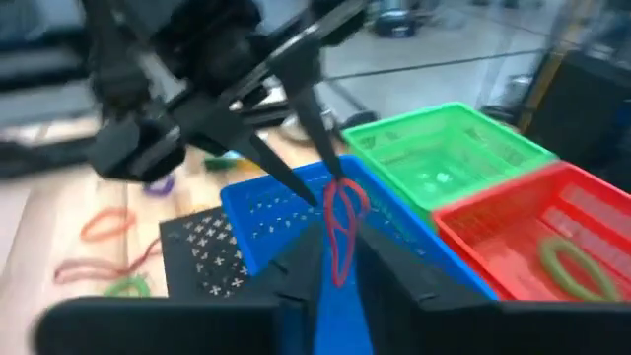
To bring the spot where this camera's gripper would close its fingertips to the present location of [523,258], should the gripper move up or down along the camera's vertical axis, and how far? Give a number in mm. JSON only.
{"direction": "down", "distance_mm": 45}

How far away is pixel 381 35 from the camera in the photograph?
4.232 metres

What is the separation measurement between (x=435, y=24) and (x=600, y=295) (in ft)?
16.080

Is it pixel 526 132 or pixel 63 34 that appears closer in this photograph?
pixel 63 34

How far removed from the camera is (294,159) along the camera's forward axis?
58.4cm

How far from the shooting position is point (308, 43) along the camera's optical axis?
166 mm

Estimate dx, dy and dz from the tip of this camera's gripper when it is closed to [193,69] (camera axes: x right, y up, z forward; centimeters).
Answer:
(-7.4, 7.7, 6.0)

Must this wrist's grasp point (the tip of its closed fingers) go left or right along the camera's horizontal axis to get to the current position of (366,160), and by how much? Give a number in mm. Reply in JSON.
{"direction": "right", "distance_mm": 34}

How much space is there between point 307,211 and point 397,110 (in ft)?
8.284

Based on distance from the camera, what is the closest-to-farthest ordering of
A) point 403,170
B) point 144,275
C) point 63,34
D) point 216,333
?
point 216,333
point 403,170
point 144,275
point 63,34

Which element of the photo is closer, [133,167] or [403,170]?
[133,167]

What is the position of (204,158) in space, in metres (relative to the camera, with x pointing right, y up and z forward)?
(-0.182, 0.036, 0.537)

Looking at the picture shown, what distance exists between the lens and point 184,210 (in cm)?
47.6

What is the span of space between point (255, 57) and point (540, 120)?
2432 mm

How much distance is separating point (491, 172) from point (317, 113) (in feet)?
0.757

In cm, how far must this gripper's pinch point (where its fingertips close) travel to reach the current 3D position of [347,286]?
13.5

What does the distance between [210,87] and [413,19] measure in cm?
478.5

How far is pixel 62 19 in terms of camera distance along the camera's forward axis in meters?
0.746

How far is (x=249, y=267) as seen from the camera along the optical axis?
178 millimetres

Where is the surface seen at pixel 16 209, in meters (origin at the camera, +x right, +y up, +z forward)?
(-0.437, -0.044, 0.466)

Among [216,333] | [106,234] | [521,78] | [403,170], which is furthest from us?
[521,78]

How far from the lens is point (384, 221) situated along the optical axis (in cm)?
23.9

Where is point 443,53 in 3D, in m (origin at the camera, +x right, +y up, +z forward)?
(1.553, 1.498, 3.782)

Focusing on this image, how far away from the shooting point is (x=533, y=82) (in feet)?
6.712

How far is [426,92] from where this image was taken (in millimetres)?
2931

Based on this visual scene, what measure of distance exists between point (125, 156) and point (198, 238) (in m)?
0.115
